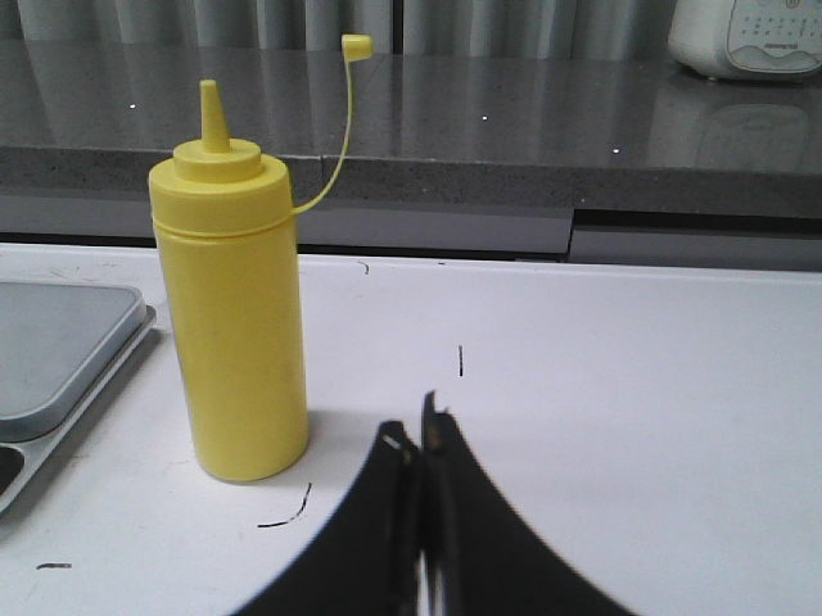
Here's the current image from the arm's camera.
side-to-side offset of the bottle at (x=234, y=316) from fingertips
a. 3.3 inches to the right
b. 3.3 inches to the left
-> b
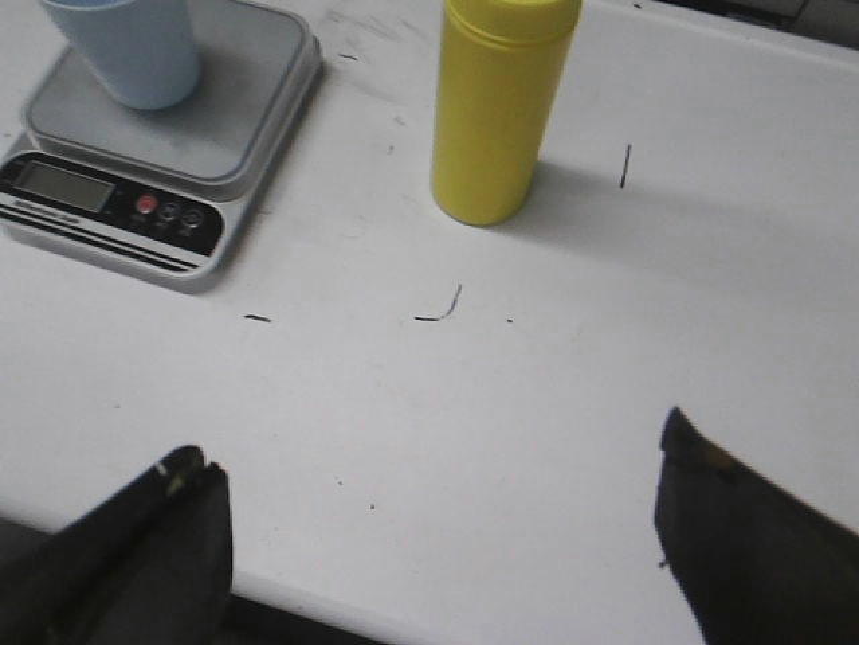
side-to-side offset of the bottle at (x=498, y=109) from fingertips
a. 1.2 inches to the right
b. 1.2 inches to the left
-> a
